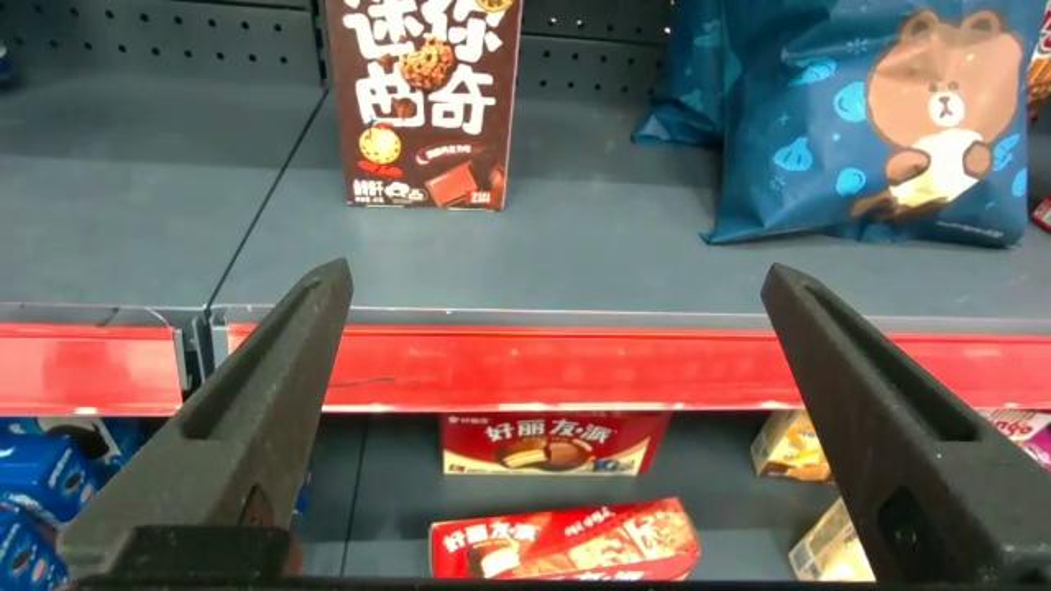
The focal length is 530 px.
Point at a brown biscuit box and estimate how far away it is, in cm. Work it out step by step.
Pixel: (424, 51)
Edges: (339, 105), (511, 105)
Apparent size = 511 - 339 = 172 px
Physical size ~ 8.9 cm
Distance = focal length * physical size / apparent size = 530 * 8.9 / 172 = 27.4 cm
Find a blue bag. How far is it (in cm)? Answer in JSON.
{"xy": [683, 120], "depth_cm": 42.2}
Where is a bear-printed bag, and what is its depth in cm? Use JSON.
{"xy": [877, 92], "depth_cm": 28.1}
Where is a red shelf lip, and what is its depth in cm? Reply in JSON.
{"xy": [78, 368], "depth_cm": 22.5}
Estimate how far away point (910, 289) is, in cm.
29.1
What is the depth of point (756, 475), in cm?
68.7
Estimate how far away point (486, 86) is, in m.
0.28
